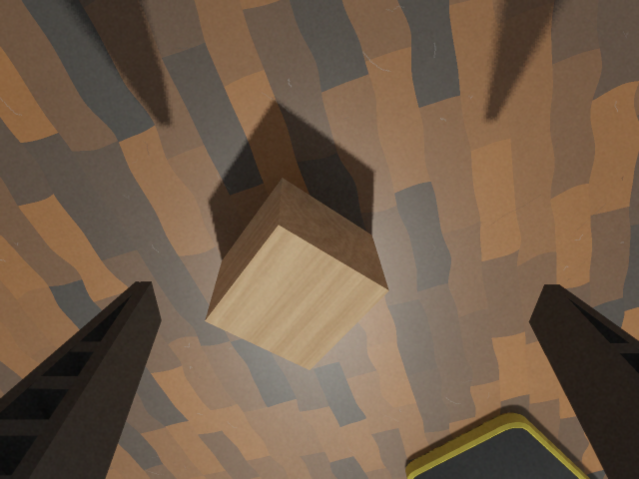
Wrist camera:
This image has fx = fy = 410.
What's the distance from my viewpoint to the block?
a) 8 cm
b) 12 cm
b)
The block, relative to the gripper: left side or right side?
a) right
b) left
b)
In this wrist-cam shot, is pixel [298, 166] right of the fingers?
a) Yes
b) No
b)
